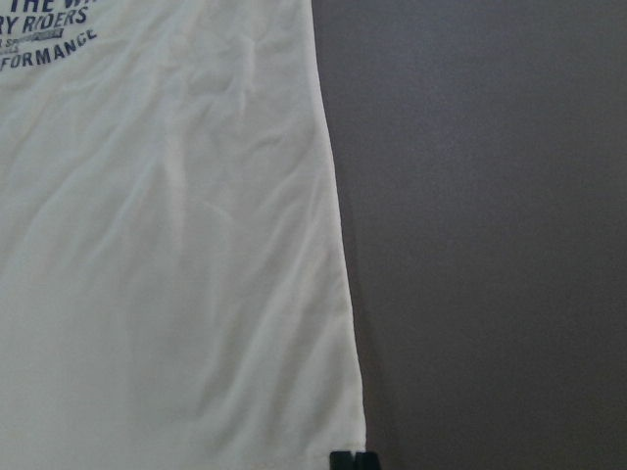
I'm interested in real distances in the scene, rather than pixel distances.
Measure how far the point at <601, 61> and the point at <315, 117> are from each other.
About 13.7 centimeters apart.
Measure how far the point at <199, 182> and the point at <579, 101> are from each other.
About 17.7 centimeters apart.
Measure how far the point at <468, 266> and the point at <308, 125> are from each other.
About 9.7 centimeters apart.
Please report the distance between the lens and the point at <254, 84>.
The point at <254, 84> sits about 22.7 centimeters away.
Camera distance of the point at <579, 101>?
20.5 centimeters.
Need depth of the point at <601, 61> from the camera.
21.2 centimeters.
